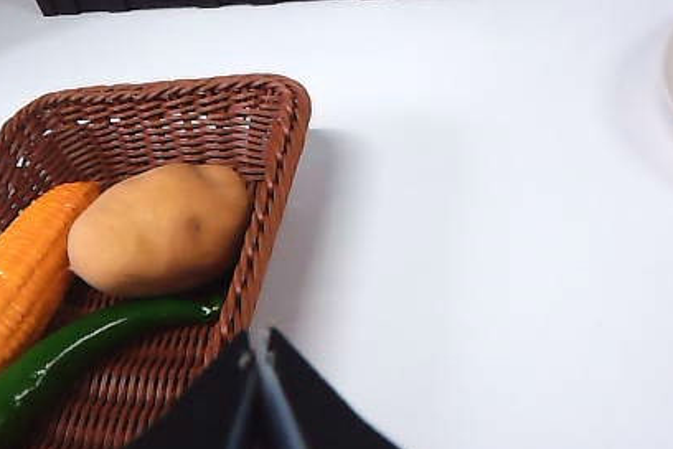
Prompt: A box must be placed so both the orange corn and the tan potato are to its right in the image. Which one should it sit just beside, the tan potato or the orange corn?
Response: The orange corn

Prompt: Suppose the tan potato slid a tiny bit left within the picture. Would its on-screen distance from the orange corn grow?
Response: No

